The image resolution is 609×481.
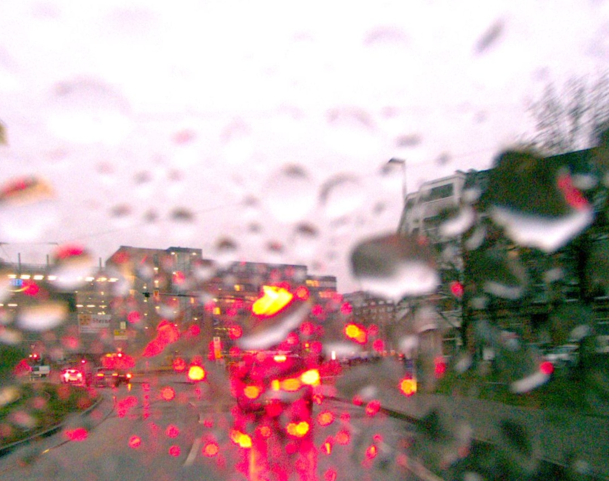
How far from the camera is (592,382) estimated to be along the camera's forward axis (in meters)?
16.8

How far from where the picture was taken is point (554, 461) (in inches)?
273

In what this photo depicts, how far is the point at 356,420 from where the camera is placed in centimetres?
1297

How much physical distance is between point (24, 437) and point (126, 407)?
58.5 meters

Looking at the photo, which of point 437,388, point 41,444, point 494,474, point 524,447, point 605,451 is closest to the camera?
point 494,474

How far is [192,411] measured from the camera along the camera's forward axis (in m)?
44.9

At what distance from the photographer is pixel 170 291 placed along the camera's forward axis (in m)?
31.5

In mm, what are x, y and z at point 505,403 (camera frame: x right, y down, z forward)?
(5326, 4249, 13605)

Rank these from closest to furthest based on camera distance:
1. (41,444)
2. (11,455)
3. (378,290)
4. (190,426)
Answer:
(11,455)
(41,444)
(378,290)
(190,426)

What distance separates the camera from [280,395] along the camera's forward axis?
1301 cm

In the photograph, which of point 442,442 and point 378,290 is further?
point 378,290

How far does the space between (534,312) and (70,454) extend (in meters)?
45.9

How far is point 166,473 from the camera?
700cm

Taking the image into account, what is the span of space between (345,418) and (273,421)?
1.90 m

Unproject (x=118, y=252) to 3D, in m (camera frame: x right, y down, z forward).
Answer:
(-10.48, 0.82, 30.77)

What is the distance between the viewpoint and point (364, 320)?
91.6 feet

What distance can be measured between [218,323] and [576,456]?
41.9 meters

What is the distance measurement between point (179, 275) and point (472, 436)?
2462 cm

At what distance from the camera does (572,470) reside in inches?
253

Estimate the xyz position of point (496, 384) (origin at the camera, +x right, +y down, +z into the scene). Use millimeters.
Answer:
(7572, 5579, 20401)

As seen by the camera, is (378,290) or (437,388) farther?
(378,290)

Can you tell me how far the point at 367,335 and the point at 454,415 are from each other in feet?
51.3

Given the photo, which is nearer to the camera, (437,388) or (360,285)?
(437,388)
